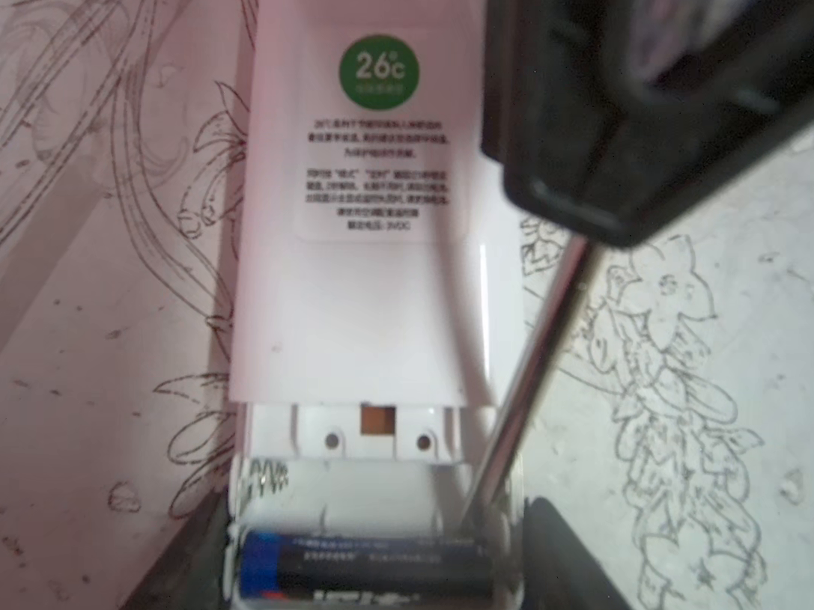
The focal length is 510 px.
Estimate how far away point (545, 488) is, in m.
0.099
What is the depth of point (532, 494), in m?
0.099
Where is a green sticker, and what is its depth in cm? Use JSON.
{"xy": [380, 62], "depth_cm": 9.9}
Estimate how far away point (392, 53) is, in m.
0.100
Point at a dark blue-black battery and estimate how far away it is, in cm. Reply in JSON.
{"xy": [290, 567], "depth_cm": 8.5}
